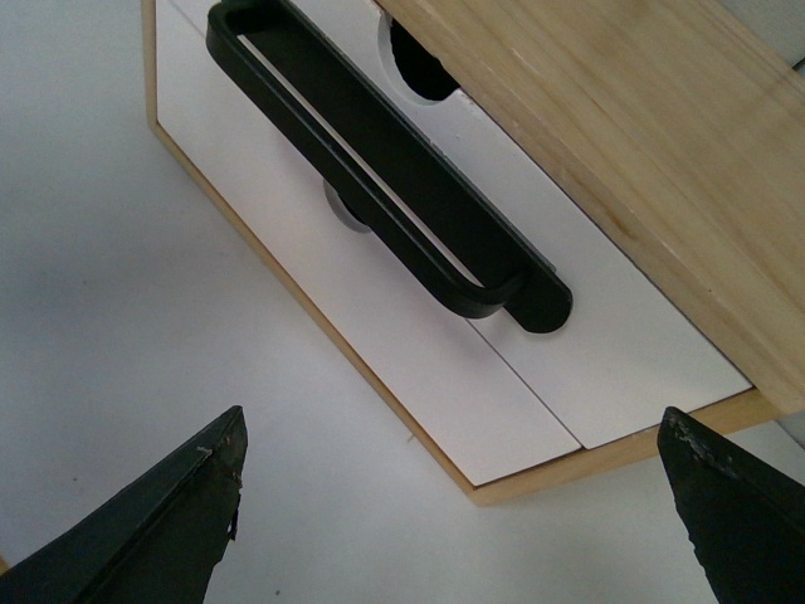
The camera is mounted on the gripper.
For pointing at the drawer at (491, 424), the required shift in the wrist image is down.
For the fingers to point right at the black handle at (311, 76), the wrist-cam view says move up.
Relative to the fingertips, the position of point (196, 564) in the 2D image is lower.
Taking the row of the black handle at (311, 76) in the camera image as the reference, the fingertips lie below it.
